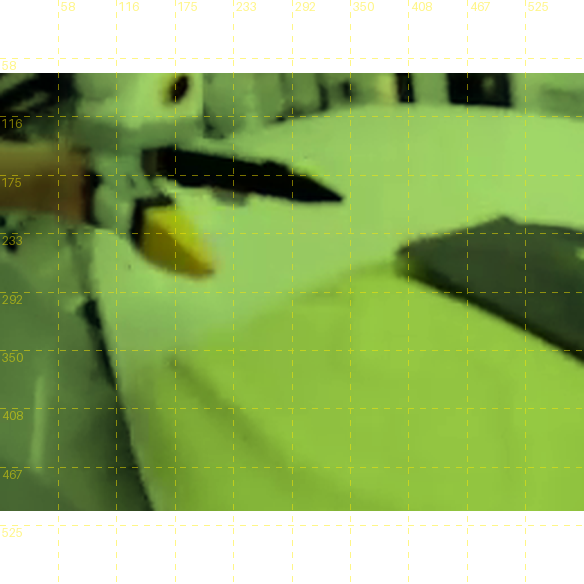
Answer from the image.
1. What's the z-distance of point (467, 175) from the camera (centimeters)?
65.8 cm
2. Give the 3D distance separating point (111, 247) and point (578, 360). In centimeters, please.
72.9 cm
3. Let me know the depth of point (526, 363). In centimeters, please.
26.1 cm
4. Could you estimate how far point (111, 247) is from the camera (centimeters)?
78.0 cm
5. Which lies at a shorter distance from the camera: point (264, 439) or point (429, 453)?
Point (429, 453)
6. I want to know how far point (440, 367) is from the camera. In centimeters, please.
27.7 cm
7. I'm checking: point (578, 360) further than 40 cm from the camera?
No
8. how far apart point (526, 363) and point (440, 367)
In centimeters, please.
5.4 cm
